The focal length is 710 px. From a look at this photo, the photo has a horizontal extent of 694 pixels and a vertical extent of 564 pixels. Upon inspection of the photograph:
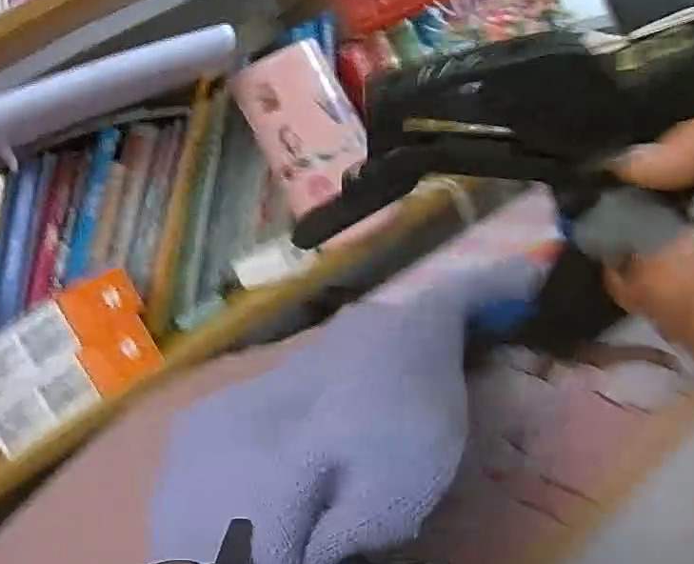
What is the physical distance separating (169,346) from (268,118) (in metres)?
0.20

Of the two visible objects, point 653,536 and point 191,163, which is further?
point 191,163

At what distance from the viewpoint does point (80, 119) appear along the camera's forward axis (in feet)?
1.66

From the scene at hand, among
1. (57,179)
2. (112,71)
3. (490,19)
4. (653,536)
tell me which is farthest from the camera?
(490,19)

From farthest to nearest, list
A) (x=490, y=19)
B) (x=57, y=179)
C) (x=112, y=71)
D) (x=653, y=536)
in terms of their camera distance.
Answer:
(x=490, y=19)
(x=57, y=179)
(x=112, y=71)
(x=653, y=536)

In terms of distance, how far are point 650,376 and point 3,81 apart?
535 millimetres

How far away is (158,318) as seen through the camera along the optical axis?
564mm

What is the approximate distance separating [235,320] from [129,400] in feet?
0.34

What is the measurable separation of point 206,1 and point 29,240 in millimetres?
292

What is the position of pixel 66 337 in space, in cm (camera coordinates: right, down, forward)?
(-20.6, 3.8, 49.3)

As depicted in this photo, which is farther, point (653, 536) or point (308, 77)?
point (308, 77)

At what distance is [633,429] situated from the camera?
0.27 meters

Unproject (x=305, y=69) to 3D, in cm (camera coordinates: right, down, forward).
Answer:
(-3.1, -16.9, 54.6)

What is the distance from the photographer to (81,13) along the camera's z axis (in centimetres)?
51.6

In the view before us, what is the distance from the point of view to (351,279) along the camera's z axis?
0.60 metres

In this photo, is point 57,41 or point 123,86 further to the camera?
point 57,41

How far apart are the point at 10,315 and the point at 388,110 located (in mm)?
412

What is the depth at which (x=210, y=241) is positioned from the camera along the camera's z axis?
23.32 inches

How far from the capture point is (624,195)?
0.738ft

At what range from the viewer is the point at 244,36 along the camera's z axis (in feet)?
2.18

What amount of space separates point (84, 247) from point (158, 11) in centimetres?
23.1

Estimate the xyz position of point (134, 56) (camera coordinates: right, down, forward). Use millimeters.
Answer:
(-144, -159, 461)

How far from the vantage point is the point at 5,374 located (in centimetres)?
47.2
